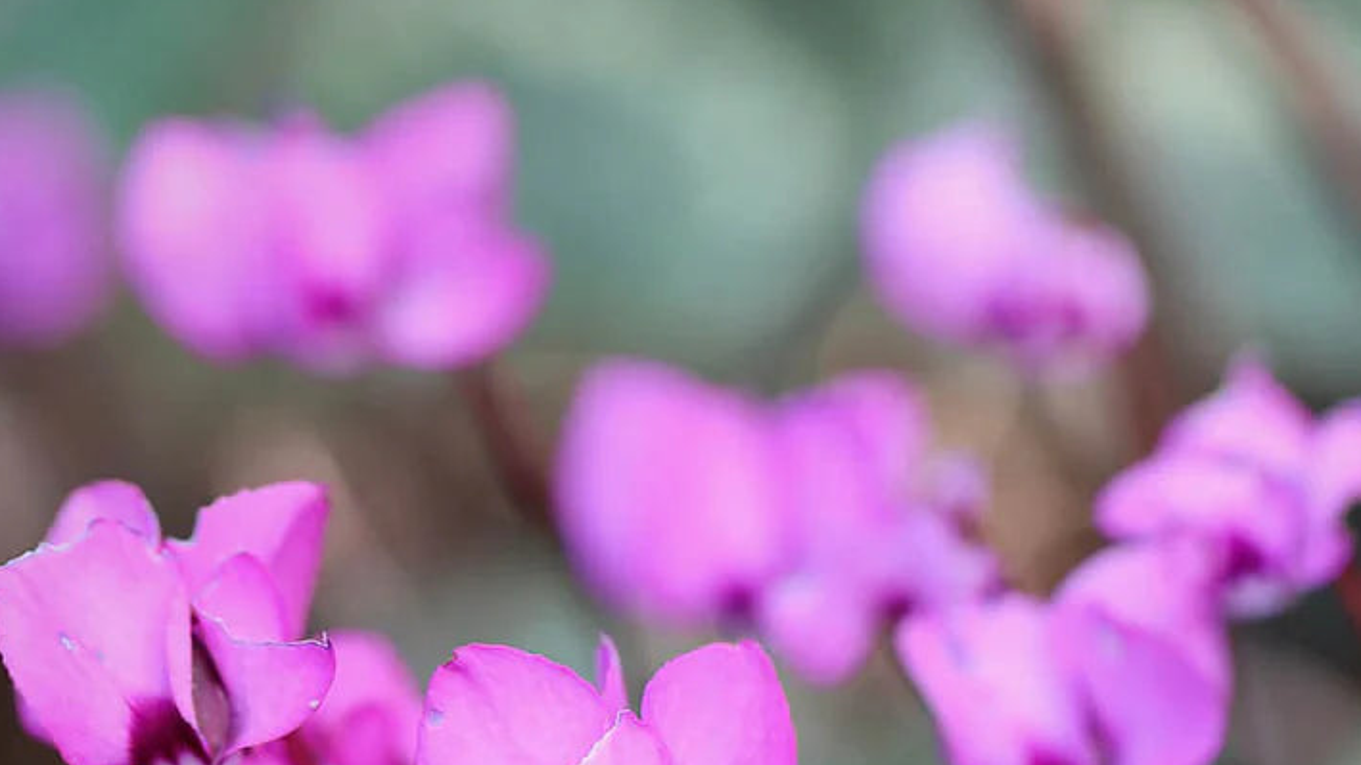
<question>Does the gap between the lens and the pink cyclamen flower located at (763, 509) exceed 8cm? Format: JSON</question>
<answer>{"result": true}</answer>
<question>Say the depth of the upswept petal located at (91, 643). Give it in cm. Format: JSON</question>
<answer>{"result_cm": 15.3}</answer>
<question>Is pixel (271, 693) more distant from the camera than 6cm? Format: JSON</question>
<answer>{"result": true}</answer>
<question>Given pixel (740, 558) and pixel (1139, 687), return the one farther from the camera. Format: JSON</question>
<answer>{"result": "pixel (740, 558)"}</answer>
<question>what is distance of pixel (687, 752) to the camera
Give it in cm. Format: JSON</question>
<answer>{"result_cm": 15.3}</answer>
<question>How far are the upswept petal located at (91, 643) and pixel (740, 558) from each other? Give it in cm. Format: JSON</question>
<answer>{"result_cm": 5.7}</answer>
